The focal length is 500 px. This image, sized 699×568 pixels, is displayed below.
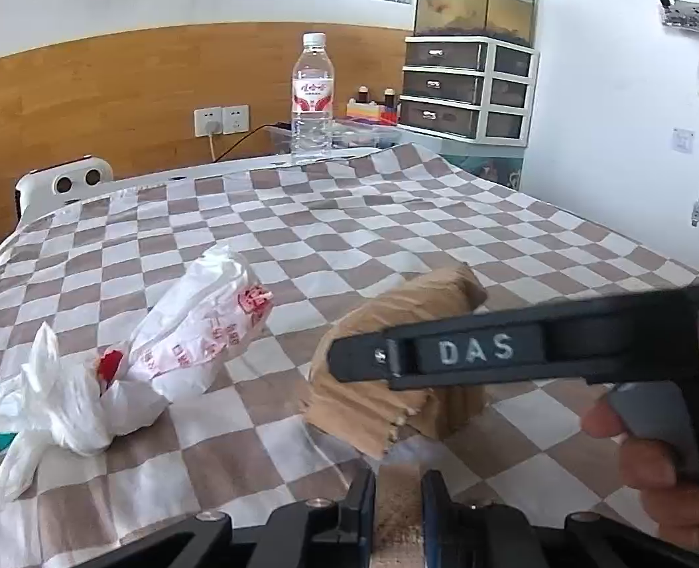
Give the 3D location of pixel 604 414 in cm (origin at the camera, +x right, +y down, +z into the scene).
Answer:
(8.3, 4.0, 14.1)

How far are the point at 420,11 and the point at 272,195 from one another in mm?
1000

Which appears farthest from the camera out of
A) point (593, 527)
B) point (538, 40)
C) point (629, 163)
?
point (538, 40)

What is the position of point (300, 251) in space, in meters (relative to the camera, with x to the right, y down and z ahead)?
(-0.044, -0.029, 0.437)

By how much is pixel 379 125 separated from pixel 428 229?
0.974 metres

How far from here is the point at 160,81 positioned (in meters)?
1.255

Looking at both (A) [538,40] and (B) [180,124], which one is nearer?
(A) [538,40]

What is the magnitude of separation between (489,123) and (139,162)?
0.958m

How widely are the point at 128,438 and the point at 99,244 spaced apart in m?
0.317

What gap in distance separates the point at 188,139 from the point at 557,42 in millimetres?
1044

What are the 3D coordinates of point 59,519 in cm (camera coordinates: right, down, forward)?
(-12.5, 9.1, 16.3)

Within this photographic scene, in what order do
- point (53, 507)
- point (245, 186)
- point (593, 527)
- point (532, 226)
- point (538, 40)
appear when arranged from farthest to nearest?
point (538, 40) → point (245, 186) → point (532, 226) → point (53, 507) → point (593, 527)

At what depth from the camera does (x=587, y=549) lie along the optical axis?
0.069 m

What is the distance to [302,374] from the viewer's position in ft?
0.860

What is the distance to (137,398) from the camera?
0.669 ft

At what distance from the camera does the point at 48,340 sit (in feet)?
0.765

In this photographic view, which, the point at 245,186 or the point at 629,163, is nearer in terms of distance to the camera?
the point at 245,186

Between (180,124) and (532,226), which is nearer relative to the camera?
(532,226)

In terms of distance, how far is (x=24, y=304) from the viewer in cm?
35.1

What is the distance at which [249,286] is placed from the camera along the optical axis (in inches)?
8.99

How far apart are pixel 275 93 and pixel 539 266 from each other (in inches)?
48.62

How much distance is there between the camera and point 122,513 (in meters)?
0.170

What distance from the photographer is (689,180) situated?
2.907ft
